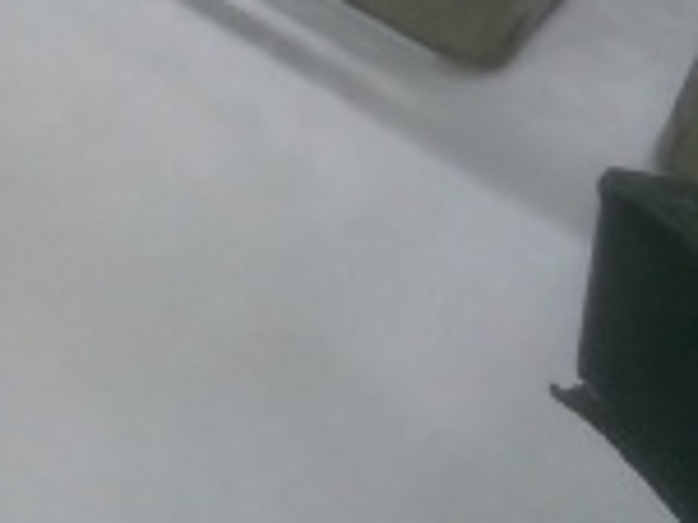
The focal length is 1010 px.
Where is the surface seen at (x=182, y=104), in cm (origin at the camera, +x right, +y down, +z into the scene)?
(-4.0, -3.8, 23.8)

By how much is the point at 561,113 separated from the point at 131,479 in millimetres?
128

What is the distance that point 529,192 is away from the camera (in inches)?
9.06

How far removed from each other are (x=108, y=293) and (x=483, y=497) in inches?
3.34

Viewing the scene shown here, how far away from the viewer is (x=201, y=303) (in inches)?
8.38

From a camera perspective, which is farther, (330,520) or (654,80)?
(654,80)

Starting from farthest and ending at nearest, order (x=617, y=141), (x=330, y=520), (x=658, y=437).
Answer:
(x=617, y=141)
(x=330, y=520)
(x=658, y=437)

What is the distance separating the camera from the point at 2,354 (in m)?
0.20

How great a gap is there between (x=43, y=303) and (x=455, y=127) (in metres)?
0.10

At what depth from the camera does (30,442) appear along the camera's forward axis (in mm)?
196

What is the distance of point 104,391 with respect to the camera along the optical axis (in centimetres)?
20.2

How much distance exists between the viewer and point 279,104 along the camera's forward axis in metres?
0.24

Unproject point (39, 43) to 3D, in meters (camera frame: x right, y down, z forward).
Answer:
(-0.079, -0.056, 0.246)

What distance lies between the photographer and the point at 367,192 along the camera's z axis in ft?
0.75

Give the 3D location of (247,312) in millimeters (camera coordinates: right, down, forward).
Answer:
(-22, 11, 212)

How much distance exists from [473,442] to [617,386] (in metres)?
0.10

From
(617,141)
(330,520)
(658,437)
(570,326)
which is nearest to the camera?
(658,437)

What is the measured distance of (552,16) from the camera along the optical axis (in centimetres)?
25.7

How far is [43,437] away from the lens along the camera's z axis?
0.20 meters

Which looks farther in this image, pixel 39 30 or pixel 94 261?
pixel 39 30

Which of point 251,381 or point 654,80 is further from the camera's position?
point 654,80

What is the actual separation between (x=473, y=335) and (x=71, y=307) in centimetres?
8.4

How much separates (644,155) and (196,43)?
0.11 m
